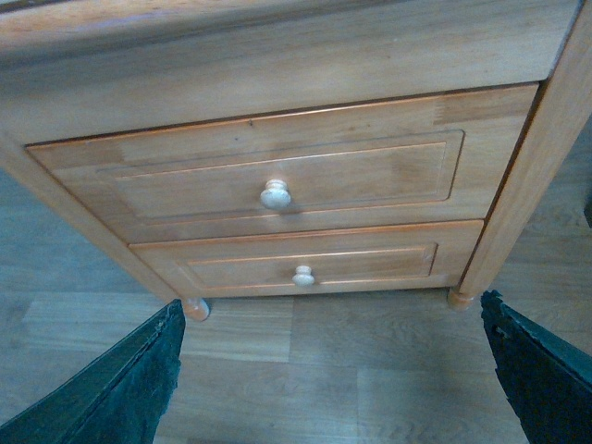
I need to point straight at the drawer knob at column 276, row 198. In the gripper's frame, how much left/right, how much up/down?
left by 2.5 centimetres, down by 5.9 centimetres

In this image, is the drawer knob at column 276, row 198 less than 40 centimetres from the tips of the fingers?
yes

